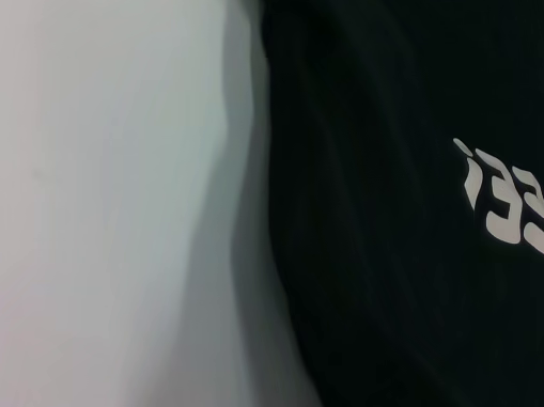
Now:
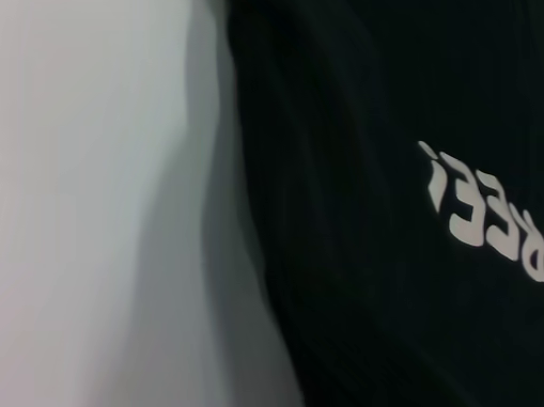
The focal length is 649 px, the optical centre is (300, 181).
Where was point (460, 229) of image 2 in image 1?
[496, 226]
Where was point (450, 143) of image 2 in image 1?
[484, 140]
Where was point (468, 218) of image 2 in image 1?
[505, 215]
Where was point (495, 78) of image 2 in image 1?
[529, 72]
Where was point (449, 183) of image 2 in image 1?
[485, 180]
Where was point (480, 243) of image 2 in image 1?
[517, 240]
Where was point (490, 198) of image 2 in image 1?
[526, 195]
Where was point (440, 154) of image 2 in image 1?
[475, 151]
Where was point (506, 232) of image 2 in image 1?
[543, 229]
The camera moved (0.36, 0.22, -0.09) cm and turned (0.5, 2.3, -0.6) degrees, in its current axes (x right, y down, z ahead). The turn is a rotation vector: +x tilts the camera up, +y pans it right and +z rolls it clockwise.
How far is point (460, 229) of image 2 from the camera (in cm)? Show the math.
In image 1: (496, 226)
Lens distortion: small
Without the rotation = (496, 226) rotated by (-0.5, -2.3, 0.6) degrees = (468, 233)
Shift in x = 468 - 460 = 8 px, too small to triangulate
Depth ≈ 33.8 cm
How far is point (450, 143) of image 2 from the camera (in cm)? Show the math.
In image 1: (484, 140)
Lens distortion: small
Without the rotation = (484, 140) rotated by (-0.5, -2.3, 0.6) degrees = (456, 148)
Shift in x = 456 - 450 = 6 px, too small to triangulate
Depth ≈ 37.5 cm
